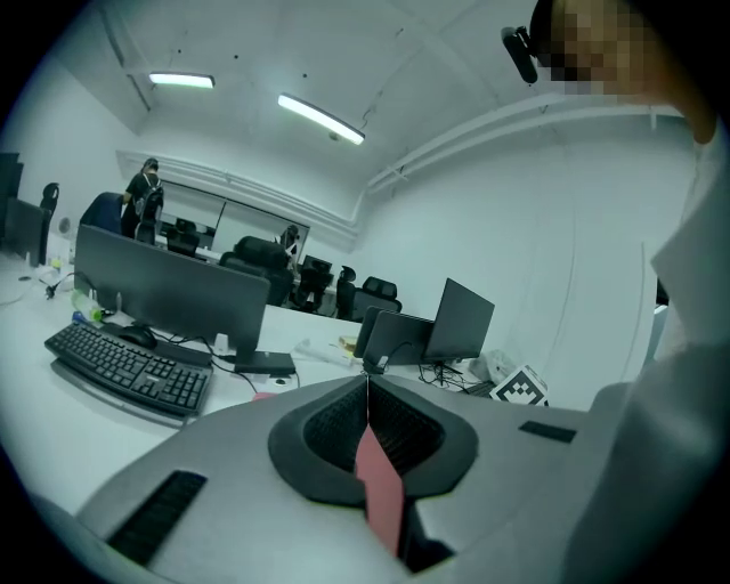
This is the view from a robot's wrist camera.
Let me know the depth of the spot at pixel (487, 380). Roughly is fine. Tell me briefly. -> The depth is 3 feet.
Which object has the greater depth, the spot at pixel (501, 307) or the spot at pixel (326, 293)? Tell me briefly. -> the spot at pixel (326, 293)
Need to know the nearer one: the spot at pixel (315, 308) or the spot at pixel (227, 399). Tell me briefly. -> Should be the spot at pixel (227, 399).
